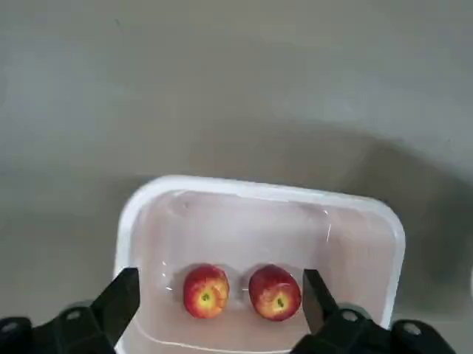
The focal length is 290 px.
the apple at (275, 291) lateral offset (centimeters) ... 6 right
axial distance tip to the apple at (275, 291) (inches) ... 9
